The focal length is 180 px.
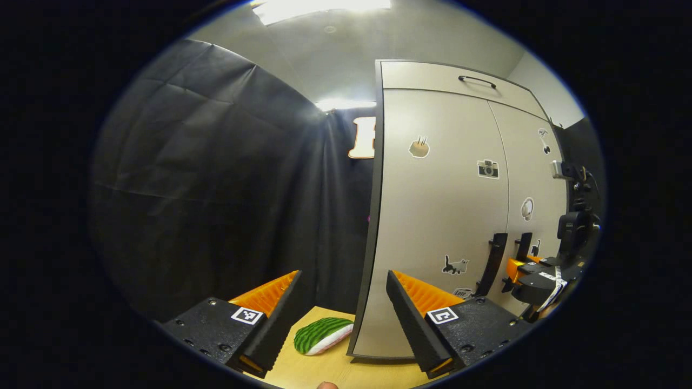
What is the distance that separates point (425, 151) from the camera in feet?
0.867

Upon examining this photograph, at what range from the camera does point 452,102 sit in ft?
0.831

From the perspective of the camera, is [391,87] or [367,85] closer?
[391,87]

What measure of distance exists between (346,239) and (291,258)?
0.333 metres

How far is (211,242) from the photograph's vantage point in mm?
402

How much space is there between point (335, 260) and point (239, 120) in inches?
36.78

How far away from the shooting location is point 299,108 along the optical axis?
778mm

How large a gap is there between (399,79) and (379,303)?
0.535 m

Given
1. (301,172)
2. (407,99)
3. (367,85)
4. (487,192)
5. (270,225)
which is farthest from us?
(367,85)

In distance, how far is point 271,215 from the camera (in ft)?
2.174

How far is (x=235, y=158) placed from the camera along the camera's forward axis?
482 millimetres

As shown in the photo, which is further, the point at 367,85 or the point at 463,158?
the point at 367,85

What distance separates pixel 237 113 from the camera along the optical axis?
0.450m

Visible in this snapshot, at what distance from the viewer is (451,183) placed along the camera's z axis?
24.7 cm

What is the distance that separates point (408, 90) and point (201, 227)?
67.0cm

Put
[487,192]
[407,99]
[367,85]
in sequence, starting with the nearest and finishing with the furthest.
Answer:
[487,192], [407,99], [367,85]

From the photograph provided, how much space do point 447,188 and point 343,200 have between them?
75.0 cm

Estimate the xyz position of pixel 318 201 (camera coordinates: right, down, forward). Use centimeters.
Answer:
(-15.2, 3.0, 97.9)

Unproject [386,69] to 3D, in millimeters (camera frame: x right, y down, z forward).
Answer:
(103, -357, 308)

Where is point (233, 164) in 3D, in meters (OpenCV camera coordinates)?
(-0.370, -0.123, 0.479)

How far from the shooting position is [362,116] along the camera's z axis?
986 mm

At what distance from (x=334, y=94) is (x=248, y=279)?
1.541 metres

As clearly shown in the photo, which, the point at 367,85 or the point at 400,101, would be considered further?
the point at 367,85
